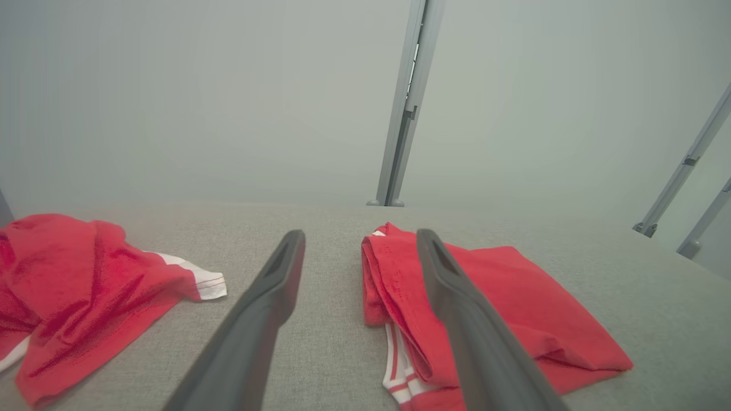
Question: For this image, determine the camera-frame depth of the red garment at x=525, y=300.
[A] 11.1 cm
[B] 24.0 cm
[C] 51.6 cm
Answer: B

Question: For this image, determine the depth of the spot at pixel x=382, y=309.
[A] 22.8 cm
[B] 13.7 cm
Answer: A

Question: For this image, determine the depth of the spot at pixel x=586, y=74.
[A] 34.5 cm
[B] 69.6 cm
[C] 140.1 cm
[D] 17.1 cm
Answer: B

